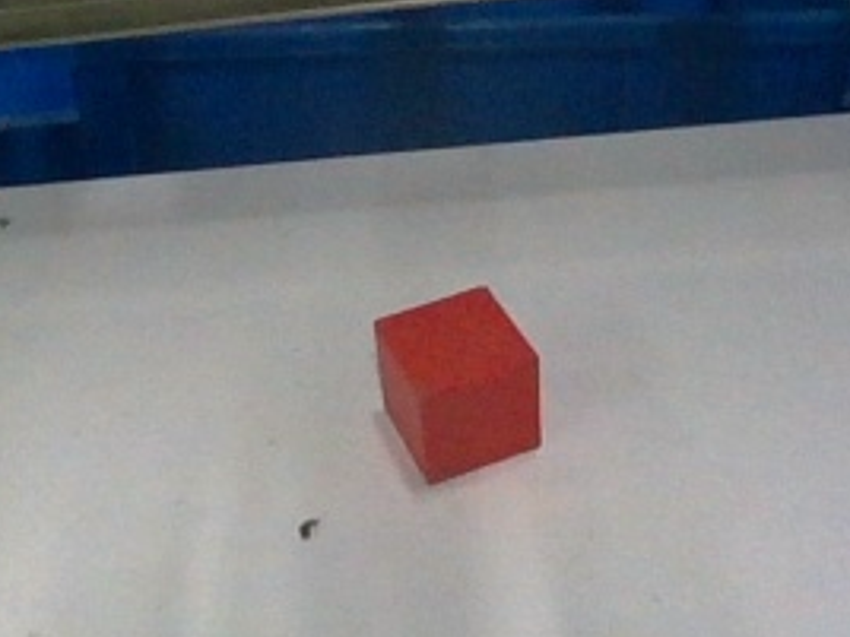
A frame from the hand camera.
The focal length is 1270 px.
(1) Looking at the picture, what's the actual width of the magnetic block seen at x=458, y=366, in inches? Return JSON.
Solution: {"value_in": 1.8}
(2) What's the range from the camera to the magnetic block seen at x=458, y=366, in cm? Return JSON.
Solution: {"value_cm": 34.0}
